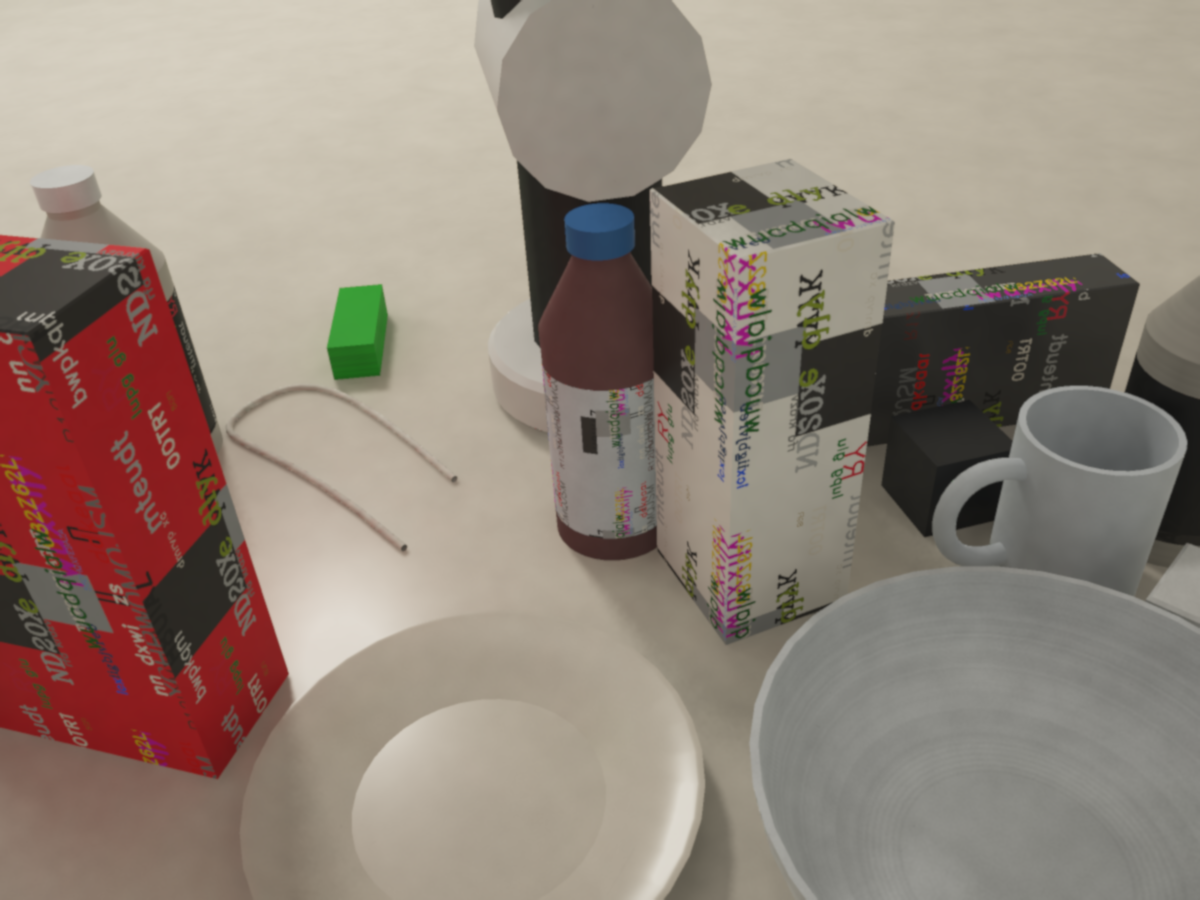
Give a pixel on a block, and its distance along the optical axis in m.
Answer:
[358,332], 0.683 m

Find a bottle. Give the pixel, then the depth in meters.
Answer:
(601,390), 0.471 meters

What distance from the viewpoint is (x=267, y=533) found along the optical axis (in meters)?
0.562

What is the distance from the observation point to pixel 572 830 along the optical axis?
1.324 feet

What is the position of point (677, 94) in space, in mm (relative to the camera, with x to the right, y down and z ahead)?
(38, -174, 513)

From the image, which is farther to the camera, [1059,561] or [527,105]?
[527,105]

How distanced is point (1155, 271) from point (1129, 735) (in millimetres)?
457

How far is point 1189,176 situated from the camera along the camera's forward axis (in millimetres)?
880

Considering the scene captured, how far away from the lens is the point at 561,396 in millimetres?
482

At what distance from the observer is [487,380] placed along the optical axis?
2.213 feet

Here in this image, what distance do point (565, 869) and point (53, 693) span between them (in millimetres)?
223

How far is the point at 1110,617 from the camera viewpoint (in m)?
0.415

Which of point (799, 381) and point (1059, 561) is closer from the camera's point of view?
point (799, 381)

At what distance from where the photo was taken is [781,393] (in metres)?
0.409

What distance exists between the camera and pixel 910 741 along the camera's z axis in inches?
16.66

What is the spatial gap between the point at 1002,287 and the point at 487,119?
0.661 meters

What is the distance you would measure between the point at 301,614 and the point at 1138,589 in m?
0.401

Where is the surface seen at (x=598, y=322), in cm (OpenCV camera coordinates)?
(-0.1, -5.6, 45.8)

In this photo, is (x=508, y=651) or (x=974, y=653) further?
(x=508, y=651)
